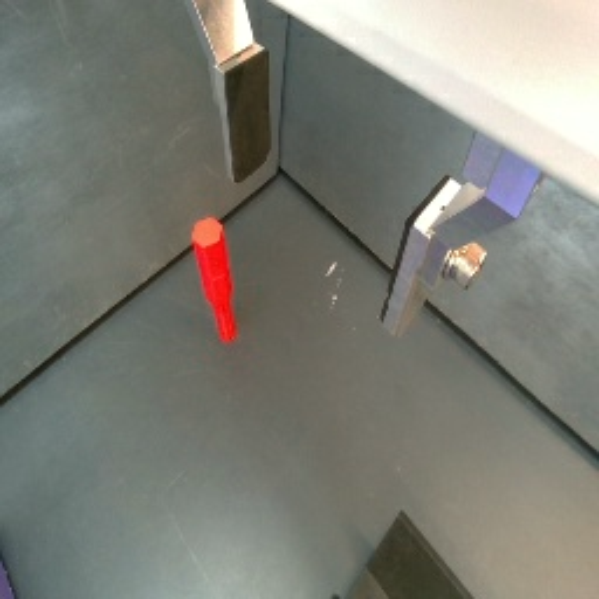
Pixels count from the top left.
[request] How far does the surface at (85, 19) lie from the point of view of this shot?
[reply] 32.5 centimetres
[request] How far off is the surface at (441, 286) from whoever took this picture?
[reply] 34.3 centimetres
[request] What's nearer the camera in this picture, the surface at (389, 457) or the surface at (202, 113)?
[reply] The surface at (389, 457)
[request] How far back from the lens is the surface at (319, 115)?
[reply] 41.0 centimetres
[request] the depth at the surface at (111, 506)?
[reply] 27.1 centimetres
